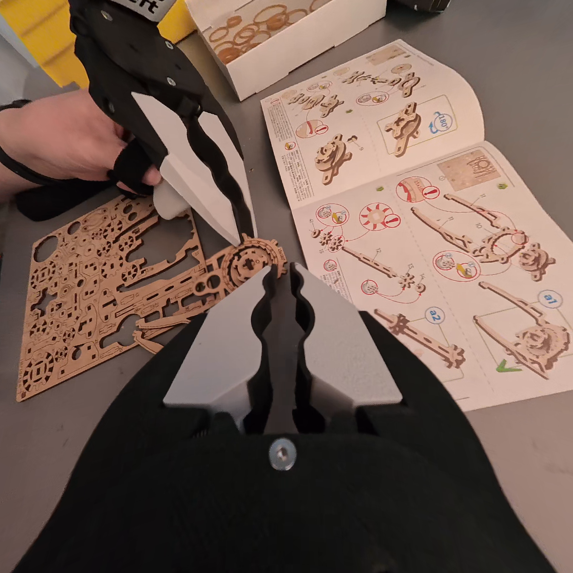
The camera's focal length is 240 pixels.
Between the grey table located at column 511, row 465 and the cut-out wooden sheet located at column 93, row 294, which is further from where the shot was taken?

cut-out wooden sheet

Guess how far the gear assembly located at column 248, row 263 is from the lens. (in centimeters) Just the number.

16.1

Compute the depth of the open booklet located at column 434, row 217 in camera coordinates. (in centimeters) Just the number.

15.6

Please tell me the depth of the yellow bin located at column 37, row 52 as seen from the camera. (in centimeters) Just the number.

28.9

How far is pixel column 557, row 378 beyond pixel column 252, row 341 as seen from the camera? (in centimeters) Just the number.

3.2

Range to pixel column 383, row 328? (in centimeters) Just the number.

8.8

